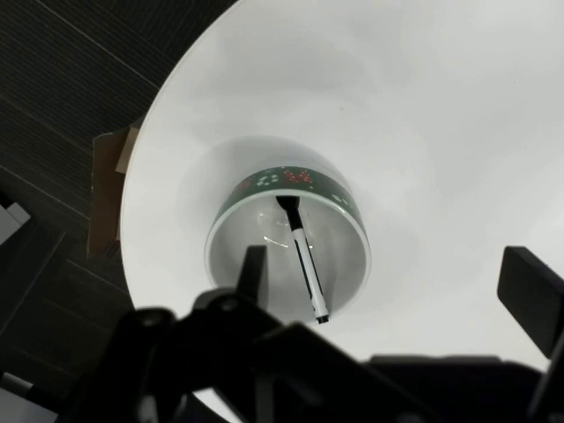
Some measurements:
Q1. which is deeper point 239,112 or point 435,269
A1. point 435,269

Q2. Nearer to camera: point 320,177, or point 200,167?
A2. point 320,177

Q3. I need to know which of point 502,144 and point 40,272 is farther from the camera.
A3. point 40,272

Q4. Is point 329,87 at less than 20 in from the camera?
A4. yes

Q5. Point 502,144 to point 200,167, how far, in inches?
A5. 10.1 in

